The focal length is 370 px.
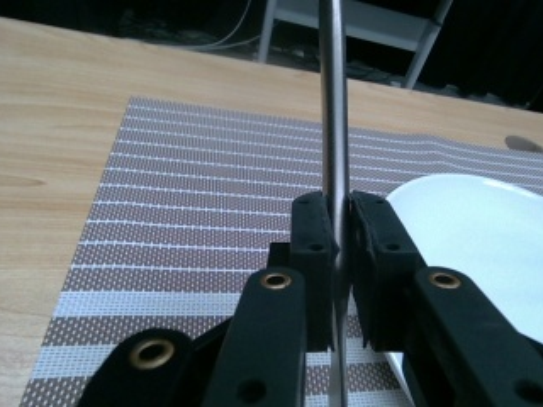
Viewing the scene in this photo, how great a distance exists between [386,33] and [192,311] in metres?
1.732

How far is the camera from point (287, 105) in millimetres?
295

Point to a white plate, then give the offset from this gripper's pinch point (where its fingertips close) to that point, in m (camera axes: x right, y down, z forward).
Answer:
[516, 246], offset (0.135, 0.020, 0.106)

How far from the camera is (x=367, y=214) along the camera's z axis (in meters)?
0.091

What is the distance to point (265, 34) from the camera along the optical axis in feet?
5.100

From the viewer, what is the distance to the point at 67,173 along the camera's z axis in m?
0.200

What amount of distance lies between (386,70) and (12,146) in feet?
6.761

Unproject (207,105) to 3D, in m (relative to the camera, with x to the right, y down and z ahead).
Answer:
(-0.046, -0.071, 0.272)

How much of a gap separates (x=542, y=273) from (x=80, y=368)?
0.791 ft

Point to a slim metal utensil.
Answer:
(331, 102)

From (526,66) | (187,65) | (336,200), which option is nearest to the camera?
(336,200)

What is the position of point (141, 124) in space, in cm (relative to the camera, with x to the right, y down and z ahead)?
(-8.2, -5.0, 24.1)

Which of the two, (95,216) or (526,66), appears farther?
(526,66)

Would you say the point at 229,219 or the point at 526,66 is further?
the point at 526,66

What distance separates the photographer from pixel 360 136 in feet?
0.931

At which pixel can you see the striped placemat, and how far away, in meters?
(195,170), 0.221 meters

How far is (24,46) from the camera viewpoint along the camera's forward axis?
0.279 m

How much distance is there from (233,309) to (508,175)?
255 millimetres

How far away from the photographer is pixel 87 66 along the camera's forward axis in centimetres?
27.7

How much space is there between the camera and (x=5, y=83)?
244mm
